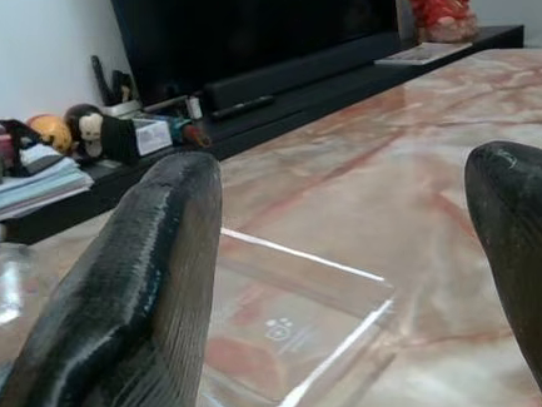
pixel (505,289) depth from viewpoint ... 3.3 inches
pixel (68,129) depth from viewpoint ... 51.3 inches
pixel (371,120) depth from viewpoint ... 22.4 inches
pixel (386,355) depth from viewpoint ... 9.0 inches
